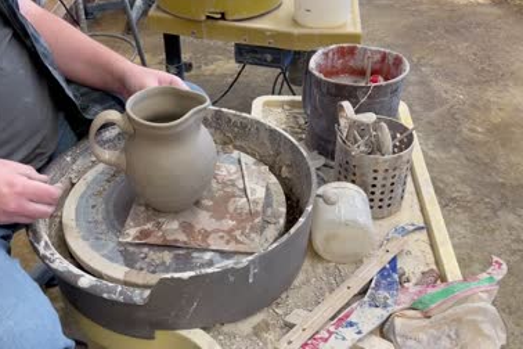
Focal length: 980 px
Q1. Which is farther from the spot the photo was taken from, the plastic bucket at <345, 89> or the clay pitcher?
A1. the plastic bucket

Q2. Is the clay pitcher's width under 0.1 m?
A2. no

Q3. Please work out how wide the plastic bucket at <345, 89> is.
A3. approx. 0.17 m

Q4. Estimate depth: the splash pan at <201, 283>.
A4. approx. 1.38 m

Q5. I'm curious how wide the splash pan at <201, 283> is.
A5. approx. 0.39 m

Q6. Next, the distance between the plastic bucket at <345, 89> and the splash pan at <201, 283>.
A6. approx. 0.53 m

